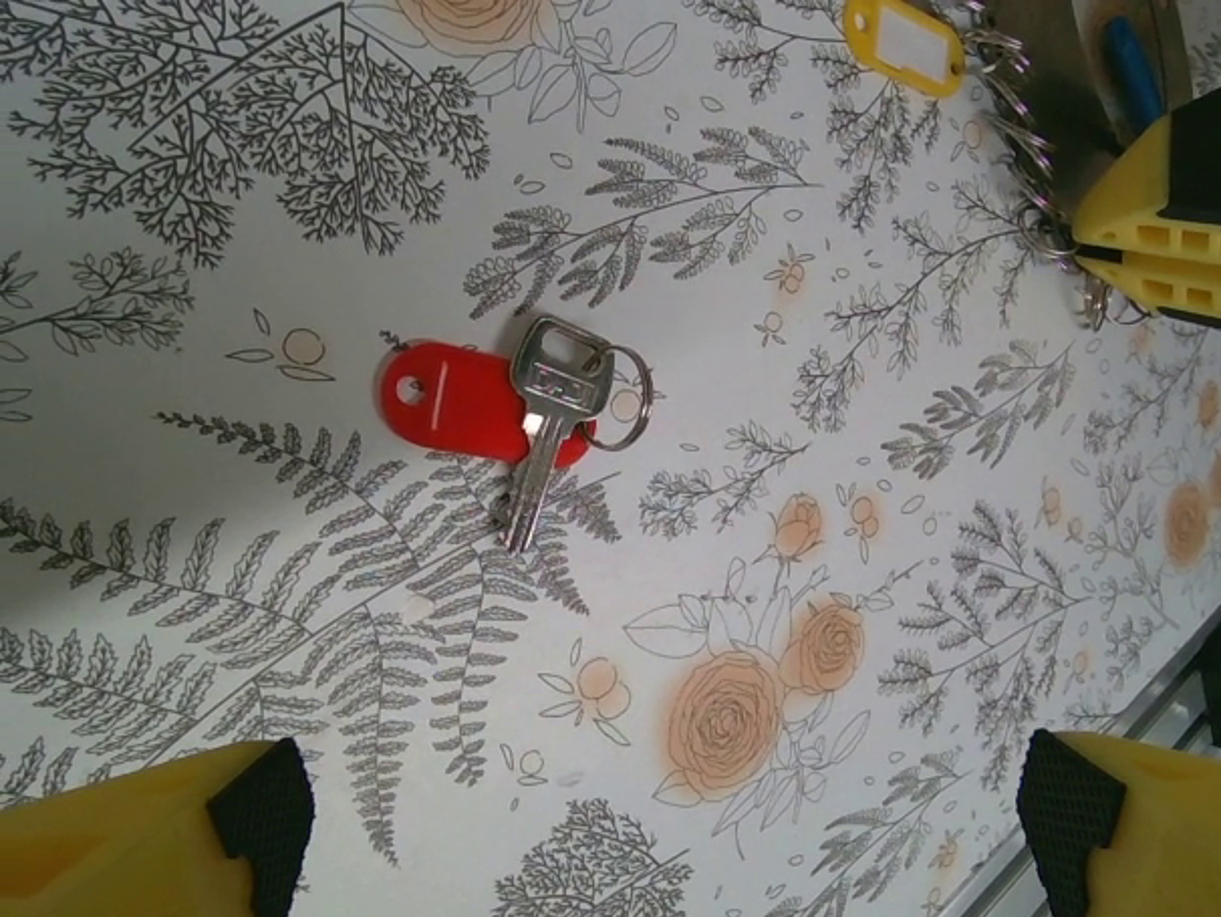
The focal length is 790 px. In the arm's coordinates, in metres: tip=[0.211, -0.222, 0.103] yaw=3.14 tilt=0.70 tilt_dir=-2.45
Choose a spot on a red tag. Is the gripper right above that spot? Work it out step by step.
Red tag: pixel (448, 396)
Going straight down, the gripper lands at: (437, 638)
Gap right in the picture ≈ 0.002 m
Gap up in the picture ≈ 0.052 m
Picture right, in the arm's axes = (cos(yaw), sin(yaw)) = (cos(3.14), sin(3.14)) = (-1.000, 0.002)
Picture up, in the arm's axes = (-sin(yaw), cos(yaw)) = (-0.002, -1.000)
Move = gap right * picture right + gap up * picture up = 0.002 * (-1.000, 0.002) + 0.052 * (-0.002, -1.000) = (-0.002, -0.052) m
Target = tip + move = (0.211, -0.222) + (-0.002, -0.052) = (0.209, -0.274) m
Length of the move = sqrt((-0.002)^2 + (-0.052)^2) = 0.052 m
Lined up (within 0.02 m)? 0.052 >= 0.02, so no
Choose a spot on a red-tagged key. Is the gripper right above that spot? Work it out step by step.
Red-tagged key: pixel (545, 414)
Going straight down, the gripper lands at: (437, 638)
Gap right in the picture ≈ 0.023 m
Gap up in the picture ≈ 0.049 m
Picture right, in the arm's axes = (cos(yaw), sin(yaw)) = (cos(3.14), sin(3.14)) = (-1.000, 0.002)
Picture up, in the arm's axes = (-sin(yaw), cos(yaw)) = (-0.002, -1.000)
Move = gap right * picture right + gap up * picture up = 0.023 * (-1.000, 0.002) + 0.049 * (-0.002, -1.000) = (-0.023, -0.049) m
Target = tip + move = (0.211, -0.222) + (-0.023, -0.049) = (0.188, -0.271) m
Length of the move = sqrt((-0.023)^2 + (-0.049)^2) = 0.054 m
Lined up (within 0.02 m)? 0.054 >= 0.02, so no
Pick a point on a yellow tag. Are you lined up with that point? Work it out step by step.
Yellow tag: pixel (901, 41)
Going straight down, the gripper lands at: (437, 638)
Gap right in the picture ≈ 0.143 m
Gap up in the picture ≈ 0.163 m
Picture right, in the arm's axes = (cos(yaw), sin(yaw)) = (cos(3.14), sin(3.14)) = (-1.000, 0.002)
Picture up, in the arm's axes = (-sin(yaw), cos(yaw)) = (-0.002, -1.000)
Move = gap right * picture right + gap up * picture up = 0.143 * (-1.000, 0.002) + 0.163 * (-0.002, -1.000) = (-0.143, -0.163) m
Target = tip + move = (0.211, -0.222) + (-0.143, -0.163) = (0.068, -0.385) m
Length of the move = sqrt((-0.143)^2 + (-0.163)^2) = 0.217 m
Lined up (within 0.02 m)? 0.217 >= 0.02, so no
